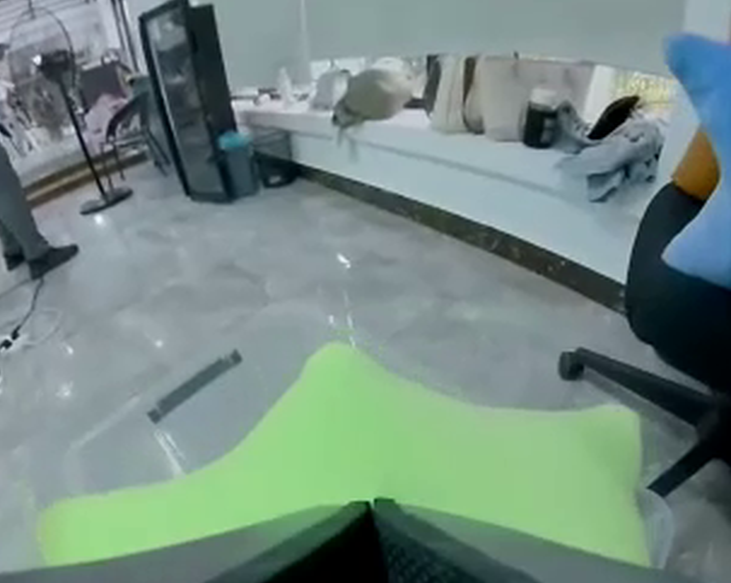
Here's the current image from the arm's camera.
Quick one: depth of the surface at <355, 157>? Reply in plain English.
I'd estimate 1.55 meters.

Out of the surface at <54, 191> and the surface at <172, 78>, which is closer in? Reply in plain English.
The surface at <172, 78>, by the look of it.

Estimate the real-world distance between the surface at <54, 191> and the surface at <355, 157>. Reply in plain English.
Roughly 2.97 meters in a straight line.

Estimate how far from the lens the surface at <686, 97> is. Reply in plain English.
It's about 0.57 meters away.

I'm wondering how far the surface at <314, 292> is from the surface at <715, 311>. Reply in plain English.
About 0.97 meters, straight-line.

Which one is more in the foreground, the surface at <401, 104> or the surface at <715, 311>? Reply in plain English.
Pretty sure it's the surface at <715, 311>.

